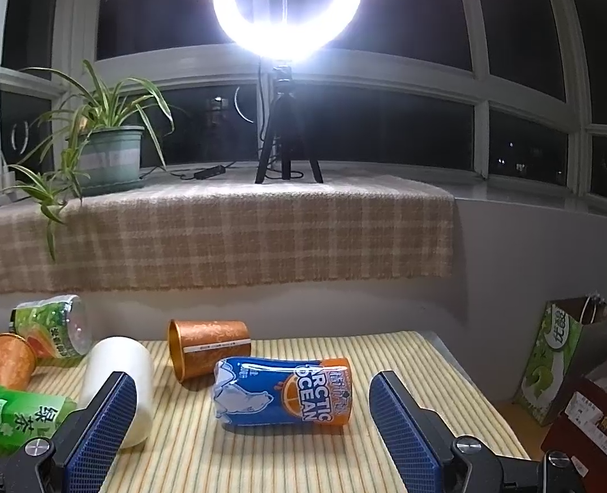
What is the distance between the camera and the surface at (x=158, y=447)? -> 25.6 cm.
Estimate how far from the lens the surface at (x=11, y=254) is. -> 40.5 cm.
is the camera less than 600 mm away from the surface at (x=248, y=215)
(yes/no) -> Yes.
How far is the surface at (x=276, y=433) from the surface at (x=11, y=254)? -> 47.9 cm.
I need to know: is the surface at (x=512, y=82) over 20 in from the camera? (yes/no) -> Yes.
